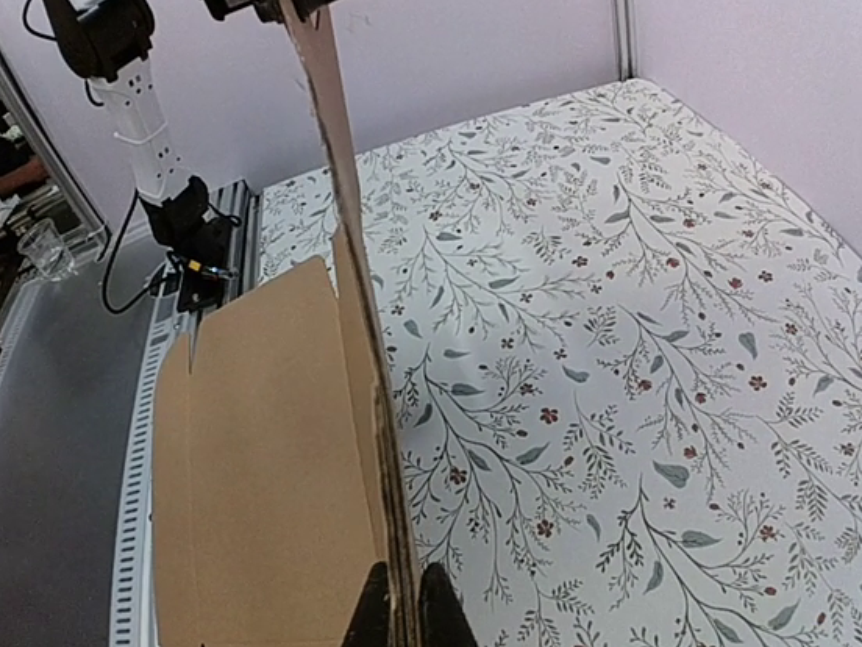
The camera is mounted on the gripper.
[request] What is the lateral distance, with direction, from the gripper tips to the paper box located at (267, 455)?
[reply] left 119 millimeters
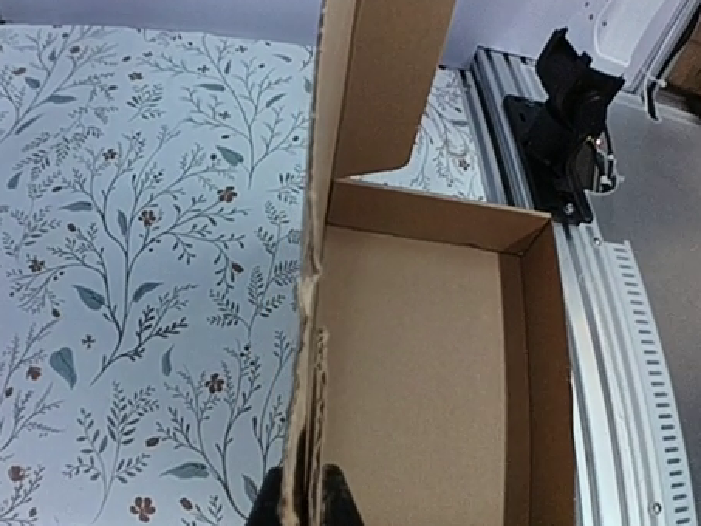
[request] What is the lateral distance, with direction, from the gripper tips to the tray located at (432, 379)?
[reply] right 97 millimeters
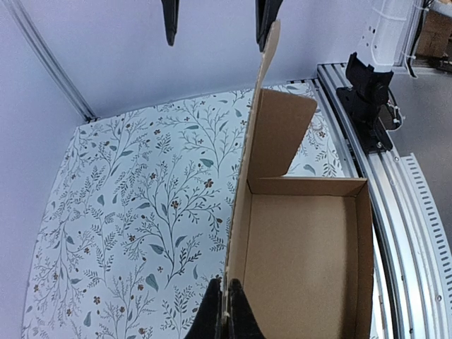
[request] What is the lateral distance, with direction, from the gripper tips to the box tray located at (303, 261)?
[reply] right 117 millimeters
